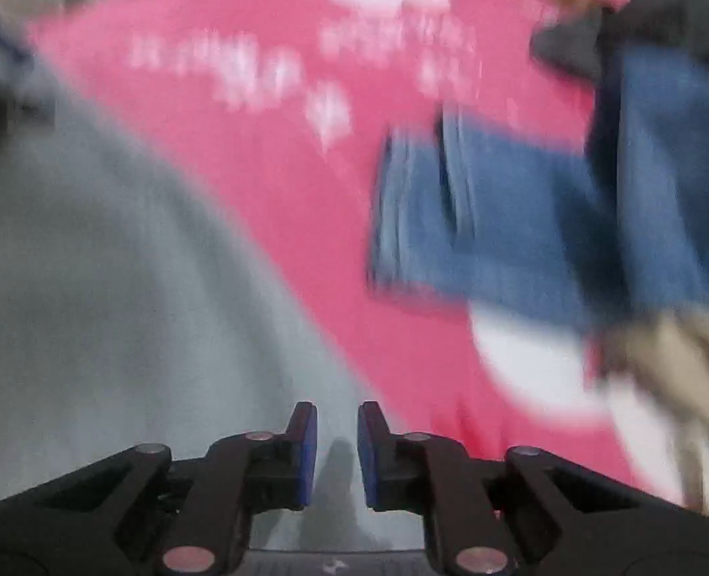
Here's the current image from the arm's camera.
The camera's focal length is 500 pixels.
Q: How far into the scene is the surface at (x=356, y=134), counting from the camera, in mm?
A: 346
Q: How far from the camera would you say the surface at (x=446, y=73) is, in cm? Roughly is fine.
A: 44
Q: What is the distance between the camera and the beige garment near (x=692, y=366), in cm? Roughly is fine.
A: 23
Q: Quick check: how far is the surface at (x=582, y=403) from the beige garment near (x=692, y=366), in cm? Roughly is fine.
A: 7
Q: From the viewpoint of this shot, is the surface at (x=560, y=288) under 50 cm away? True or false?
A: True.
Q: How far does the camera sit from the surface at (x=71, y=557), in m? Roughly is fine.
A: 0.05
